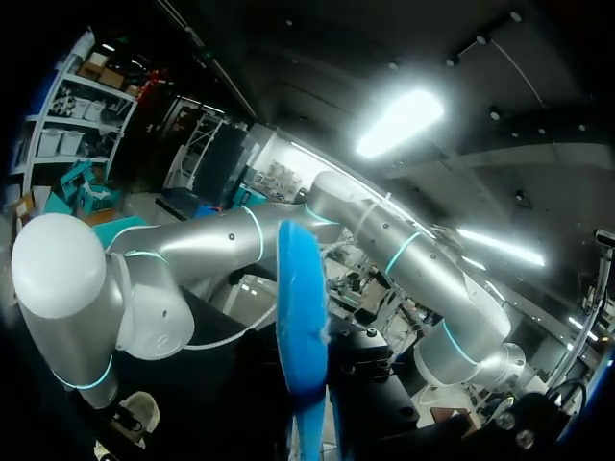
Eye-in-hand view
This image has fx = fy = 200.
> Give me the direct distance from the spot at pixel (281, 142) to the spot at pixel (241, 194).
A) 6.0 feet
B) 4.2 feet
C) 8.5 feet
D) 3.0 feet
C)
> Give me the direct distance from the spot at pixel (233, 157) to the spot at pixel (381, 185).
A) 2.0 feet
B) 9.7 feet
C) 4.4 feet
B)
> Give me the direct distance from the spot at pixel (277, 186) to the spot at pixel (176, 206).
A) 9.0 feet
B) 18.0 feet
A)
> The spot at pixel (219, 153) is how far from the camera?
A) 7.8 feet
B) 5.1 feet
B)
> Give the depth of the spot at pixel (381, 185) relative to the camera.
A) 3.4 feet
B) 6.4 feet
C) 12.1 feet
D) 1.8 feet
C)
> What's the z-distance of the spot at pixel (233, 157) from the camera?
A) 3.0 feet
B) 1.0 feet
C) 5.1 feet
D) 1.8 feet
C)
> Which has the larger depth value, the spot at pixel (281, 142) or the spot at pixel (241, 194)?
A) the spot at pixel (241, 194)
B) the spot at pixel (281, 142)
B)
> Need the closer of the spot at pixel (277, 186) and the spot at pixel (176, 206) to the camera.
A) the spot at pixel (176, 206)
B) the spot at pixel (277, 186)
A)
